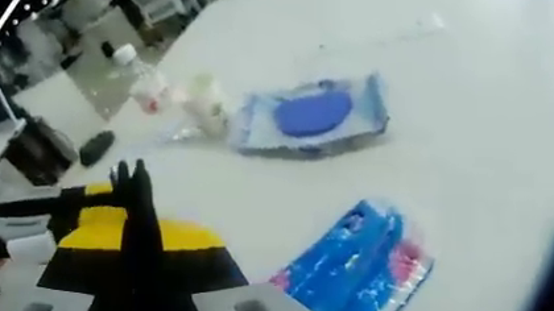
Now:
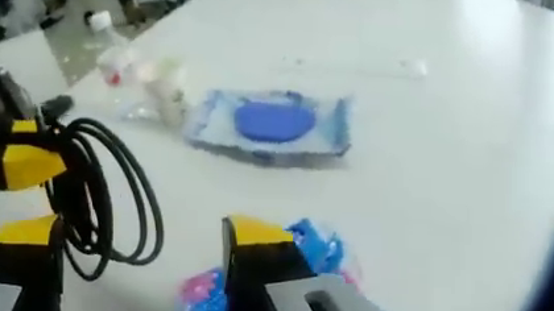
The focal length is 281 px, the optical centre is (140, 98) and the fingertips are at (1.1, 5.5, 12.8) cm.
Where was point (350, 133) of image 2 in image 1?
[386, 106]
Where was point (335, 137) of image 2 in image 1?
[374, 114]
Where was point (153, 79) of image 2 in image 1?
[189, 98]
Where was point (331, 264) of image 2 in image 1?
[393, 237]
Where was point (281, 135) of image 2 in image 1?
[323, 125]
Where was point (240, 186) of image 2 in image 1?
[296, 183]
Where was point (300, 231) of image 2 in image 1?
[359, 213]
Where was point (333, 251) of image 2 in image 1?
[393, 225]
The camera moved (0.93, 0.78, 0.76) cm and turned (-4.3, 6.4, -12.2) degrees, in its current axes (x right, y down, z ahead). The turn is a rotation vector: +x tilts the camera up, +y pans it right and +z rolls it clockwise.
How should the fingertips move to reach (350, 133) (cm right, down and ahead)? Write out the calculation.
Match in image 1: (386, 106)
Lens distortion: too large to triangulate
Estimated depth ≈ 22.6 cm
Right of the camera ≈ 21.4 cm
Down from the camera ≈ 3.6 cm
Offset = (right, down, depth) − fingertips = (21.4, 3.6, 22.6) − (1.1, 5.5, 12.8) = (20.3, -1.9, 9.8) cm
Between the fingers? no
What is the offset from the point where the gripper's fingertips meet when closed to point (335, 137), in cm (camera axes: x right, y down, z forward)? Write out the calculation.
Match in image 1: (374, 114)
Lens distortion: too large to triangulate
Estimated depth ≈ 25.0 cm
Right of the camera ≈ 21.3 cm
Down from the camera ≈ 4.2 cm
Offset = (right, down, depth) − fingertips = (21.3, 4.2, 25.0) − (1.1, 5.5, 12.8) = (20.2, -1.3, 12.2) cm
Between the fingers? no
